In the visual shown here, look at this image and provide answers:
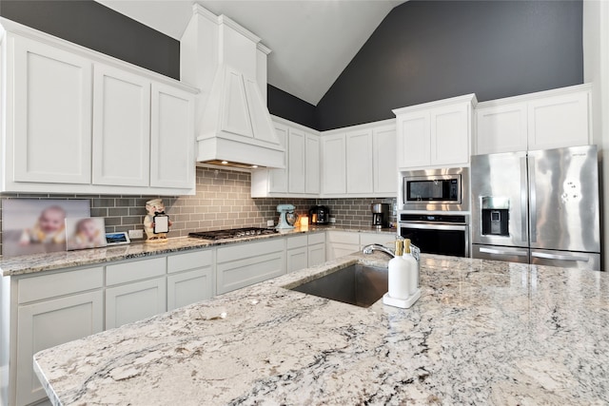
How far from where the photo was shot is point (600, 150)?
264cm

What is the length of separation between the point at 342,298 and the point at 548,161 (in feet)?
7.57

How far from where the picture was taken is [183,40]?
300cm

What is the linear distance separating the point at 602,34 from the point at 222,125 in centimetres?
333

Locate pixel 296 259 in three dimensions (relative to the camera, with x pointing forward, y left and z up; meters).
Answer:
(3.53, 0.10, -0.67)

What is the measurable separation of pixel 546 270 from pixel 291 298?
1377mm

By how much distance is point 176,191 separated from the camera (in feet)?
8.69

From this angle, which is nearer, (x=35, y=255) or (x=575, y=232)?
(x=35, y=255)

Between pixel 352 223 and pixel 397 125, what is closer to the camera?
pixel 397 125

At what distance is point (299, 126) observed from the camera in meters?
4.06

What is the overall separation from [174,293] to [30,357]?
847 mm

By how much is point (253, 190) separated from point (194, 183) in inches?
41.8

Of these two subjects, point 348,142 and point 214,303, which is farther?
point 348,142

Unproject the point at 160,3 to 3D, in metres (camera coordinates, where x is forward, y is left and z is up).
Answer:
(2.70, 1.33, 1.84)

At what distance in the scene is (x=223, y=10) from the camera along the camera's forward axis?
9.99ft

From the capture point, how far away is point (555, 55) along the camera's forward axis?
319 centimetres

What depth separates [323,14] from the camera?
3.79m

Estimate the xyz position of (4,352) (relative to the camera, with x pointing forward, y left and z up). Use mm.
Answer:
(1678, 1714, -853)

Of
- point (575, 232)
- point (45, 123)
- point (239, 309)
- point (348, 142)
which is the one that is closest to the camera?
point (239, 309)

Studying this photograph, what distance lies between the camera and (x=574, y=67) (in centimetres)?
309

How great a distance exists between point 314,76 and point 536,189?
10.6 ft

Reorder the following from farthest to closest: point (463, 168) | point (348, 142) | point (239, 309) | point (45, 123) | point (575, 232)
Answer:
1. point (348, 142)
2. point (463, 168)
3. point (575, 232)
4. point (45, 123)
5. point (239, 309)

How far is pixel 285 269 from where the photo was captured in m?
3.39
